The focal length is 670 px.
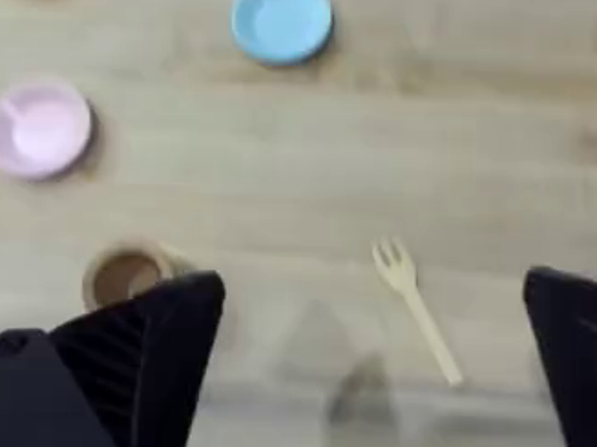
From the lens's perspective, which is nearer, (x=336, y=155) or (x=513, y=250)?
(x=513, y=250)

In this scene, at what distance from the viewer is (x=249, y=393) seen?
45.7cm

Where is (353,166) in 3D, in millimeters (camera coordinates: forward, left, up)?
(495, -41, 42)

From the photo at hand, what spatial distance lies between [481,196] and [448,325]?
9.9 cm

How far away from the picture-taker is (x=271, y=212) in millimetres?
492

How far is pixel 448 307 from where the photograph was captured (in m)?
0.455

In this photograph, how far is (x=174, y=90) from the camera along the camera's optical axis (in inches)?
20.98

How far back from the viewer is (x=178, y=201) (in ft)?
1.655

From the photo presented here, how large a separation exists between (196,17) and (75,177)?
0.160m

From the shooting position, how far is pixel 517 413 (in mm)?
429

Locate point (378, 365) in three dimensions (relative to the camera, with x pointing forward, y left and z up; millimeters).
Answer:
(450, -55, -97)

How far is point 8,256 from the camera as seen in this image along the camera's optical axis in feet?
1.669

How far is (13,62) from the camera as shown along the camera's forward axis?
559 mm

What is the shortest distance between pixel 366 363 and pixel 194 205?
17.1 cm

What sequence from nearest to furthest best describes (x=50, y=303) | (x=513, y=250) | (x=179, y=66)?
(x=513, y=250) → (x=50, y=303) → (x=179, y=66)

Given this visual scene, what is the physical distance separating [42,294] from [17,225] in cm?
5.8

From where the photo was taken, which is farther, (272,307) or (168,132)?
(168,132)

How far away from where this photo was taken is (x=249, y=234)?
0.490 meters

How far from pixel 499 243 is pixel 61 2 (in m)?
0.402

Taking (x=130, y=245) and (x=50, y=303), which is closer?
(x=130, y=245)

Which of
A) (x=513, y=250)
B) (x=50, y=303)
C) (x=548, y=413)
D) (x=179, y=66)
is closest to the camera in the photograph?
(x=548, y=413)

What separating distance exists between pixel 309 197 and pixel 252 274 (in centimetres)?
6.9

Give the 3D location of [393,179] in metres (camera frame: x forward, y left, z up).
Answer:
(0.488, -0.070, 0.032)
